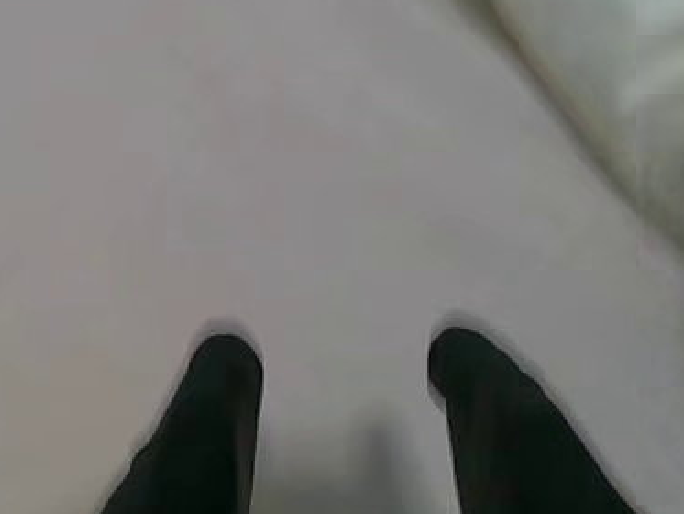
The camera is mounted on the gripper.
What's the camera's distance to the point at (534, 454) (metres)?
Depth: 0.077 metres.

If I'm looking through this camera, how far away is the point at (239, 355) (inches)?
About 3.9 inches.

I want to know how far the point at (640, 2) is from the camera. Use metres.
Depth: 0.226 metres.

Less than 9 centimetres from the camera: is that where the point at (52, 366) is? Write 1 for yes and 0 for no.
0

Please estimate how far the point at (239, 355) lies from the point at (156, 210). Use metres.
~0.123 metres

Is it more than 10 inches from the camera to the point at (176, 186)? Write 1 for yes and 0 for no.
0

